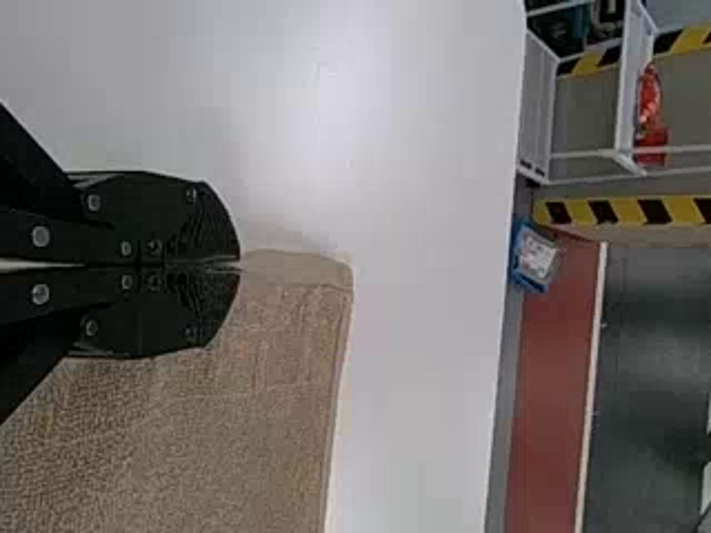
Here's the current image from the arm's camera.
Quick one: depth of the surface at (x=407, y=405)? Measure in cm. 34.2 centimeters
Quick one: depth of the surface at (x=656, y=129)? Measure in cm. 153.6 centimeters
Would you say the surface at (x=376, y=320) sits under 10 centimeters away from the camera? no
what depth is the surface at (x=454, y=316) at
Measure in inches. 14.6 inches
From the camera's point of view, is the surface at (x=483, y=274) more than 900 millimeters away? no
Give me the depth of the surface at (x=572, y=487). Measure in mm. 2679 millimeters
